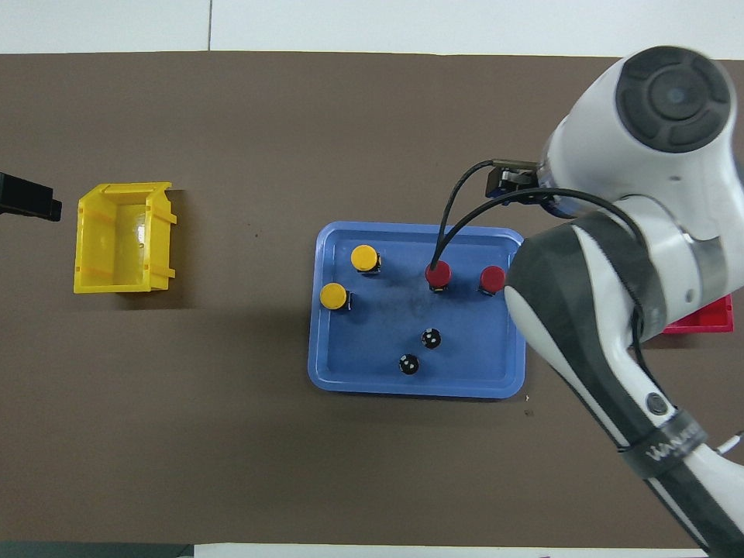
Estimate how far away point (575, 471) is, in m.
0.817
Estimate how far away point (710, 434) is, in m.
0.830
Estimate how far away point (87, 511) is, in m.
0.809
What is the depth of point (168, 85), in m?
0.889
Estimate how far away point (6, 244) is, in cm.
87.3
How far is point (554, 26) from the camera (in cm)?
91.1
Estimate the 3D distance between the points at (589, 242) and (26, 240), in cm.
92.7
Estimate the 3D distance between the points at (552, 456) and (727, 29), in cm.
77.4
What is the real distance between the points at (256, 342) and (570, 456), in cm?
52.4
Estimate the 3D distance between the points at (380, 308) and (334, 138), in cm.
29.5
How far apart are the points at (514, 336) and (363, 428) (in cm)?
27.8
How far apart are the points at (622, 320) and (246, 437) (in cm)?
67.8
